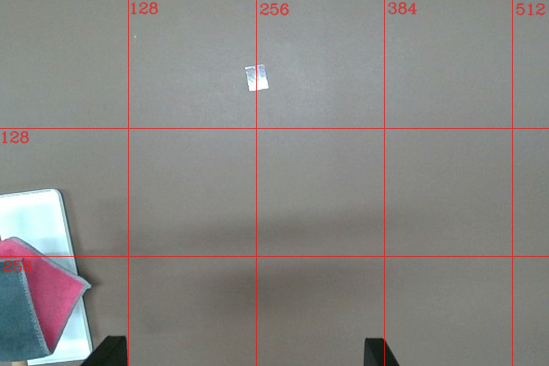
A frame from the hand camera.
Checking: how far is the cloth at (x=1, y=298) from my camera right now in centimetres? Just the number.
42.9
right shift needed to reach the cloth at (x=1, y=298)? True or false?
False
